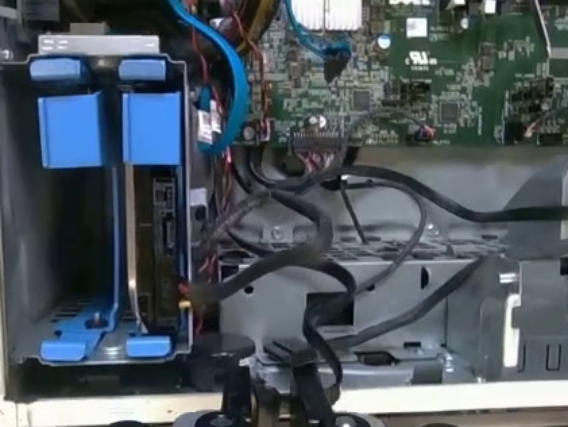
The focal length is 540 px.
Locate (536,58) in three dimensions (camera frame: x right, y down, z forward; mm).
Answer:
(163, -100, 366)

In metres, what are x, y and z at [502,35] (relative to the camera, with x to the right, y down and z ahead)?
(0.140, -0.114, 0.361)

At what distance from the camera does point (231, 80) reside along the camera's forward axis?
0.275m

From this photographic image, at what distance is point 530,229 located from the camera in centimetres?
30.4

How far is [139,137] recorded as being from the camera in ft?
0.639

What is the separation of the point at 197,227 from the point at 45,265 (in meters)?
0.076

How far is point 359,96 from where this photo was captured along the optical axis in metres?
0.346

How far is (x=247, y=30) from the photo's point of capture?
11.00 inches

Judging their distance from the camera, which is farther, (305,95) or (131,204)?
(305,95)

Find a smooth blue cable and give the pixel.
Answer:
[230,52]

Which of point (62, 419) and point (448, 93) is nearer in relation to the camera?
point (62, 419)

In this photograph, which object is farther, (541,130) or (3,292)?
(541,130)

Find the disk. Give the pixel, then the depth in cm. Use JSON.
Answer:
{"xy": [158, 233], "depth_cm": 20.4}

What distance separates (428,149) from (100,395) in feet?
0.878

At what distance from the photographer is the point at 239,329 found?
263 millimetres

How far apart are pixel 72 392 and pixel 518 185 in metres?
0.319

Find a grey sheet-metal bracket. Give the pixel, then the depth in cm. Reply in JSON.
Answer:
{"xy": [552, 300], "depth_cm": 28.9}

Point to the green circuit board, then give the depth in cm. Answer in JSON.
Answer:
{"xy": [471, 43], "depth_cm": 35.8}

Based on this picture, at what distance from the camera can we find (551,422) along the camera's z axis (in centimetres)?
21.6

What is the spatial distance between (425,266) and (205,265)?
0.370 ft

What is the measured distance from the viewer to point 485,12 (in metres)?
0.340
